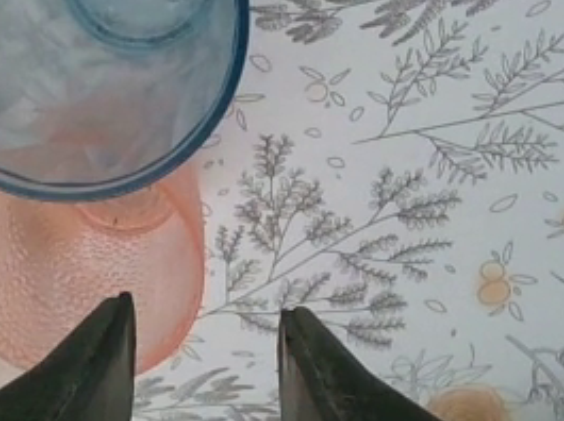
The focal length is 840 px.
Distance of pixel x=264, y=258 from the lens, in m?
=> The depth is 0.347 m.
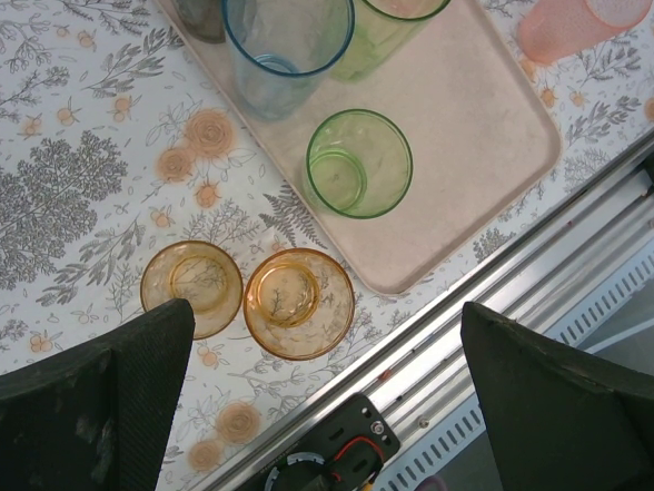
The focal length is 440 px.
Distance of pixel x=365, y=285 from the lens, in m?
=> The depth is 0.417 m.
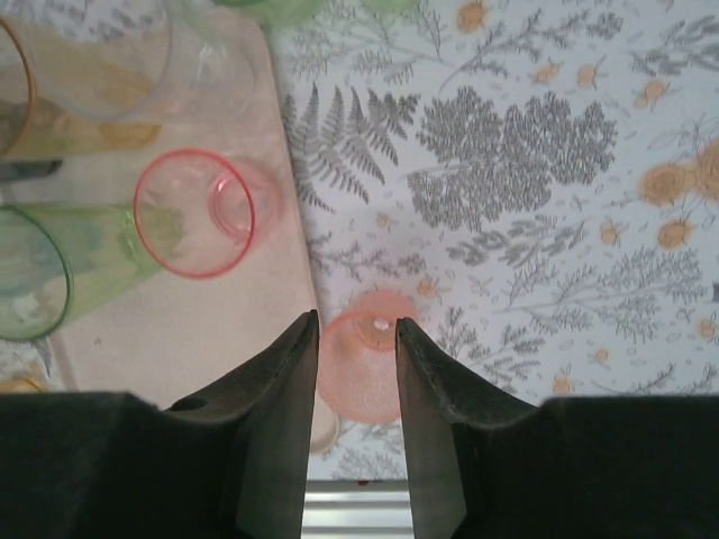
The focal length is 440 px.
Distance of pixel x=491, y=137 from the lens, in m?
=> The depth is 0.334 m.
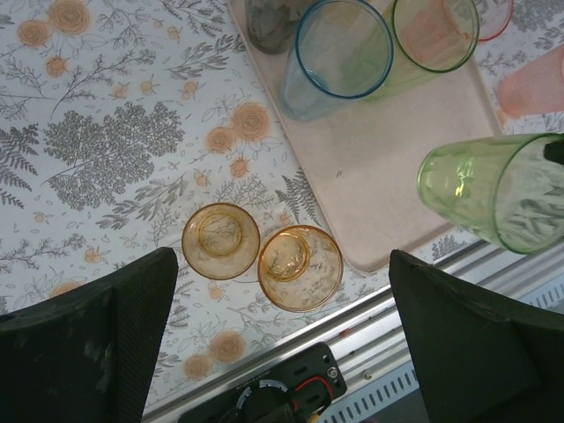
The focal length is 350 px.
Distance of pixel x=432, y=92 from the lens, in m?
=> The depth is 0.442 m.
